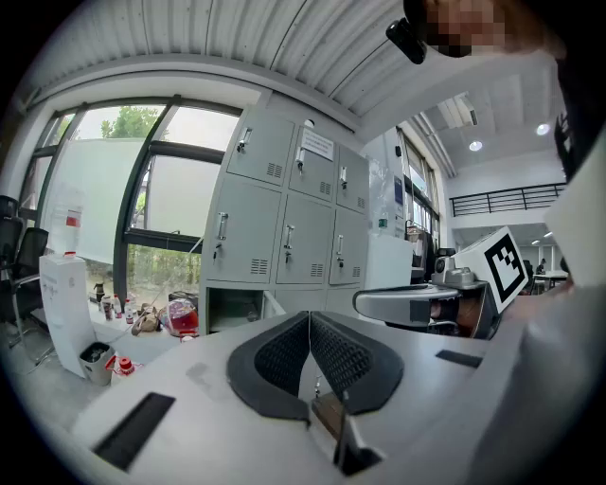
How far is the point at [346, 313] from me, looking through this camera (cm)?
approximately 80.5 centimeters
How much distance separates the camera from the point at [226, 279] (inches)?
approximately 20.5 inches
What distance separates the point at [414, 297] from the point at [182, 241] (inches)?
approximately 55.6 inches
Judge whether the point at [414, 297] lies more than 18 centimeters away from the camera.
no
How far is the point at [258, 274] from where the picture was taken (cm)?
approximately 58.2 centimeters
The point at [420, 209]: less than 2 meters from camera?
no
